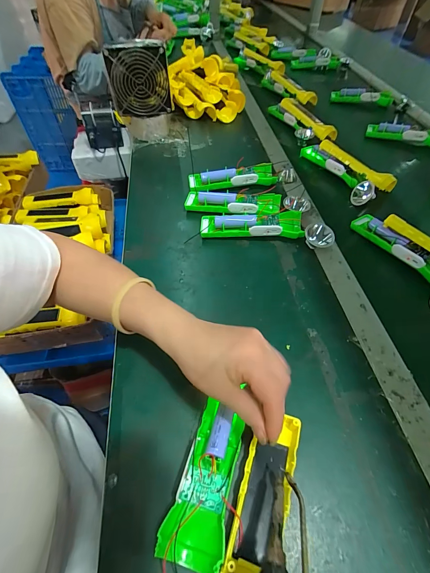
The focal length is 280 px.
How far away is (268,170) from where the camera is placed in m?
0.535

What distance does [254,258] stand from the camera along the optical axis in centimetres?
44.5

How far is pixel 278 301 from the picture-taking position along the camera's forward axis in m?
0.389

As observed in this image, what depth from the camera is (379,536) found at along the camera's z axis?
0.241 meters

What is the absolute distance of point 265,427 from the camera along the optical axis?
228 millimetres

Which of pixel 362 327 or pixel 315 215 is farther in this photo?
pixel 315 215

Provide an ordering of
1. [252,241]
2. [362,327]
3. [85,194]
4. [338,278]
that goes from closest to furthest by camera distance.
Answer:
1. [362,327]
2. [338,278]
3. [252,241]
4. [85,194]

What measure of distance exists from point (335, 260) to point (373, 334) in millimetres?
127

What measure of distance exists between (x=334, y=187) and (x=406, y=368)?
395 mm

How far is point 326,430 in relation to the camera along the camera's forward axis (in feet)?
0.959

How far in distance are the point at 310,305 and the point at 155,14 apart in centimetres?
120.4

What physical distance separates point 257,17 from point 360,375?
7.855 feet

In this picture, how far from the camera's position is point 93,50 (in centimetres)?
89.6

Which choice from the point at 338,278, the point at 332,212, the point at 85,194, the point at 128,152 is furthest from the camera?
the point at 128,152

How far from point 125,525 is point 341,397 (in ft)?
0.791

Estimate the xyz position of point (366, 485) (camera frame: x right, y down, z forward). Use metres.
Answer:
(0.140, 0.185, 0.264)

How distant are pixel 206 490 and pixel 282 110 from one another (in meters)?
0.793

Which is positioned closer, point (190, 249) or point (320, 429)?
point (320, 429)

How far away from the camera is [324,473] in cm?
27.0

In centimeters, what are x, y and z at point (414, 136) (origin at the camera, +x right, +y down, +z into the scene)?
(46.0, -34.6, 65.5)

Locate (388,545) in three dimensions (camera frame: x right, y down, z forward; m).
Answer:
(0.146, 0.217, 0.237)

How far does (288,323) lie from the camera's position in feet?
1.202

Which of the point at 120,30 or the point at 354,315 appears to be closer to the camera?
the point at 354,315
